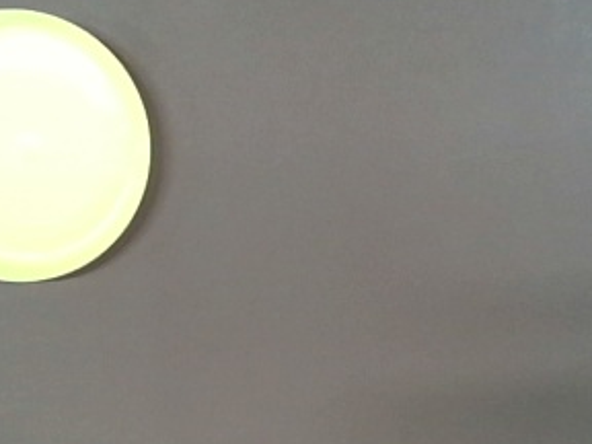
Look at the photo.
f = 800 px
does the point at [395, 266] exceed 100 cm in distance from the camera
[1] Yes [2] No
2
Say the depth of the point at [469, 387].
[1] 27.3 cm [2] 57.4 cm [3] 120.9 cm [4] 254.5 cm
2
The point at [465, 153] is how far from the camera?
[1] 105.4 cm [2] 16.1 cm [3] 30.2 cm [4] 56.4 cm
4
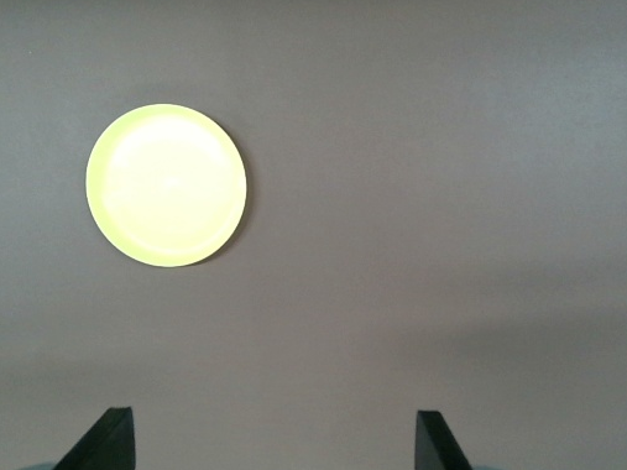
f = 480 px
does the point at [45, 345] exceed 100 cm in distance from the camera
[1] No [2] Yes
1
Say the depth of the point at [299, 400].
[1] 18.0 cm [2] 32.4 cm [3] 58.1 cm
3
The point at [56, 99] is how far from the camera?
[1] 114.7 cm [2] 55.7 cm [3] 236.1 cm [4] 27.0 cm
2
